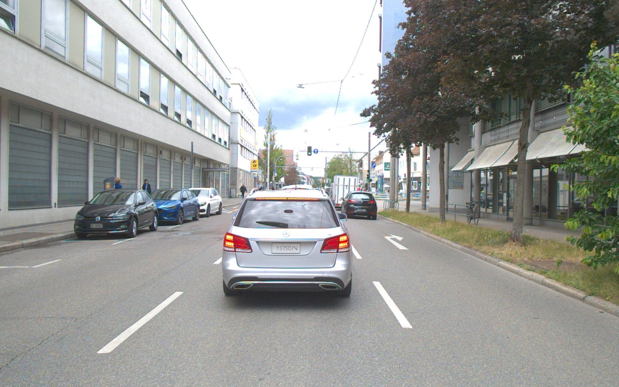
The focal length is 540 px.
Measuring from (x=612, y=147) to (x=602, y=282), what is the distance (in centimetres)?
207

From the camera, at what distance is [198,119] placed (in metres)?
42.2

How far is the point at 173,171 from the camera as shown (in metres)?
37.9

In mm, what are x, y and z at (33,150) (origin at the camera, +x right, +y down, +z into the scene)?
(-9664, -1416, 18771)

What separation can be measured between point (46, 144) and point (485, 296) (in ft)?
57.1

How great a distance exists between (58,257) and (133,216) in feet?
13.9

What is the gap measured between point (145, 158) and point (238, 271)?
1040 inches

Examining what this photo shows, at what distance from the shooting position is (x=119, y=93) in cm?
2449

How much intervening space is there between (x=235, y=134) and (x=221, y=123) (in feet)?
37.2

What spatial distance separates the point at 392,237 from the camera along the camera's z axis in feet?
58.7

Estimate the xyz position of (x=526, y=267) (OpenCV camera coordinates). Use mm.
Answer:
(4313, 1400, 10653)

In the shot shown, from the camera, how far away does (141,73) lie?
2812cm

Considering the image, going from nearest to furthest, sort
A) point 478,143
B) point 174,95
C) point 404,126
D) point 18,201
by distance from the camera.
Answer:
1. point 18,201
2. point 404,126
3. point 478,143
4. point 174,95

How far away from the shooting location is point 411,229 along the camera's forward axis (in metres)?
22.0

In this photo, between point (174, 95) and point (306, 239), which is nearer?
point (306, 239)

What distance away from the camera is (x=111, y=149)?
26.2 meters

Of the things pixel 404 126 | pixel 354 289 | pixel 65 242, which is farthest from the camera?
pixel 404 126

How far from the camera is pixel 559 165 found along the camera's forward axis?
29.4 ft

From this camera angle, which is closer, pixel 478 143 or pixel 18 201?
pixel 18 201

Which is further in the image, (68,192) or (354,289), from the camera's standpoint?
(68,192)

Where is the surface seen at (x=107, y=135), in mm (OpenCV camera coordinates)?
(-9705, -2639, 25748)

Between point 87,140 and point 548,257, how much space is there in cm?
1927

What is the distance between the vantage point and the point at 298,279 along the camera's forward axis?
21.9 feet
